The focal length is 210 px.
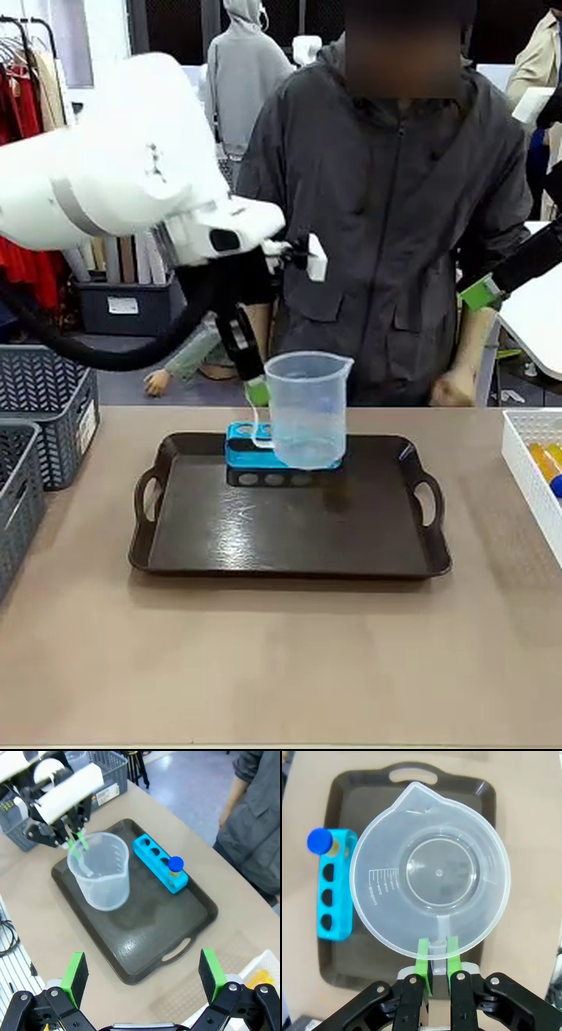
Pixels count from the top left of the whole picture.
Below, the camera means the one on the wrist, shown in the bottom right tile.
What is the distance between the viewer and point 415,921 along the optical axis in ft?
0.531

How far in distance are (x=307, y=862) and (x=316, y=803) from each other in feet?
0.376

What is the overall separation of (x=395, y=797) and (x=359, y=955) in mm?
290

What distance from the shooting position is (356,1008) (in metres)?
0.084

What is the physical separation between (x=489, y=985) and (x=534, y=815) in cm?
37.1

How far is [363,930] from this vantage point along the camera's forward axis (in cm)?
36.2

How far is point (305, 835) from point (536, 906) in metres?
0.461

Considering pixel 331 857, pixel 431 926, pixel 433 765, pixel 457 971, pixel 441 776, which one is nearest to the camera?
pixel 457 971

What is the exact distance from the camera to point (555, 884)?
36.2 cm

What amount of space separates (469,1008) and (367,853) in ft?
0.326

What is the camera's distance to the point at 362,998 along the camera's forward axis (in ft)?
0.299

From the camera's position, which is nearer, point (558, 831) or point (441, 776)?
point (441, 776)

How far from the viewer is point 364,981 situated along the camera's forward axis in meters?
0.364

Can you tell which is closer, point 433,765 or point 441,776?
point 441,776

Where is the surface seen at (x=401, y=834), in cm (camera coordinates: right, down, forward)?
(-1.4, -3.8, 13.8)

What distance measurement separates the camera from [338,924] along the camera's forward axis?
305 mm

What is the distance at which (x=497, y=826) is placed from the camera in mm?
355

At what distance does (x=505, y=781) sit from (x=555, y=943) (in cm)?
34.1

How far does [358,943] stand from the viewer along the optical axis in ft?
1.196

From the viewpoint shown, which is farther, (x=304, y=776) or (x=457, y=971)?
(x=304, y=776)

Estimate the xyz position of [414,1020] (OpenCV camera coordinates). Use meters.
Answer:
(-0.003, 0.054, 0.078)

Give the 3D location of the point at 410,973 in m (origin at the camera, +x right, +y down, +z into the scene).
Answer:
(-0.006, 0.046, 0.112)

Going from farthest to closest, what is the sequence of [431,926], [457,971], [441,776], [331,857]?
[441,776] → [331,857] → [431,926] → [457,971]
